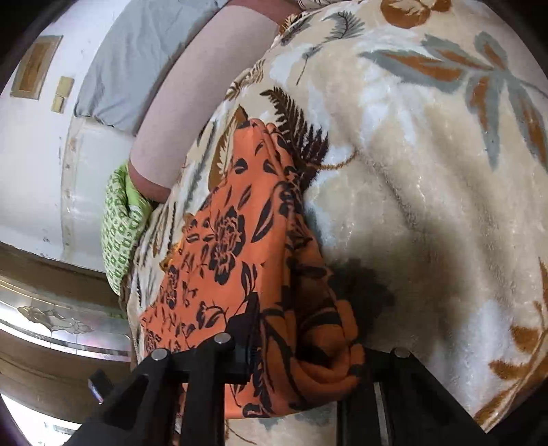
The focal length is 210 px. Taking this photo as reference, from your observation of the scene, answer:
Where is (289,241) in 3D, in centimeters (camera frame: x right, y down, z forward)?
(0.7, 0.0, 11.7)

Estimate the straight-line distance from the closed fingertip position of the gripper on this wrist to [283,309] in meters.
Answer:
0.04

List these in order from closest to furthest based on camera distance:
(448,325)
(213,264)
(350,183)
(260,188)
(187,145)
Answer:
(448,325)
(350,183)
(260,188)
(213,264)
(187,145)

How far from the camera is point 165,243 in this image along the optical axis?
0.48m

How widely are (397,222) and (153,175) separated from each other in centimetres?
71.7

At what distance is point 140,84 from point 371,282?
827 mm

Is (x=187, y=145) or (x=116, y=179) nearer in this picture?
(x=187, y=145)

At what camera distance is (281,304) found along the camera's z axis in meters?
0.09

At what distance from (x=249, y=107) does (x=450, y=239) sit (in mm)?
351

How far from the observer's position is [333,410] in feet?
0.33

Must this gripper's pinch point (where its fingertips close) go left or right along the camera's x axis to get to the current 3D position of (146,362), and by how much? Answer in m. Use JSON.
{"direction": "left", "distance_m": 0.053}

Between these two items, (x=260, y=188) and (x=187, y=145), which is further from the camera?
(x=187, y=145)

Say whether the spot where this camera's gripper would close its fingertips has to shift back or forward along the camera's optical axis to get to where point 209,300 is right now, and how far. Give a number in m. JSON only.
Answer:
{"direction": "forward", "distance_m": 0.058}

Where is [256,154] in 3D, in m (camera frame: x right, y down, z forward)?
(-0.018, -0.080, 0.182)

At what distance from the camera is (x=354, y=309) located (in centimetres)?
11.1

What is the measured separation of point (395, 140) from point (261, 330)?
0.12m

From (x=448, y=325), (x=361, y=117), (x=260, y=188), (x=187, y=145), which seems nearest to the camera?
(x=448, y=325)

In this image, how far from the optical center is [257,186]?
16.7cm

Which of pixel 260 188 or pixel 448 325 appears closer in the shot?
pixel 448 325

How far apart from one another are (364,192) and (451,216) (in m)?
0.06

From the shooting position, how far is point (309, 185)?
6.42 inches

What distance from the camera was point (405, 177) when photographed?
0.294 ft

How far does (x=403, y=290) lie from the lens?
0.09 meters

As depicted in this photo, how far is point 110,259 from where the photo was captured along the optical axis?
683 mm

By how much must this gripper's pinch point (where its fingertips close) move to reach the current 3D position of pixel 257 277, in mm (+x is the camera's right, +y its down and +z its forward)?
(-14, -12, 13)

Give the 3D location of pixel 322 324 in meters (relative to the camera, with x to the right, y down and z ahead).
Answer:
(0.020, 0.037, 0.087)

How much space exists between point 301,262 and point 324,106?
0.13 meters
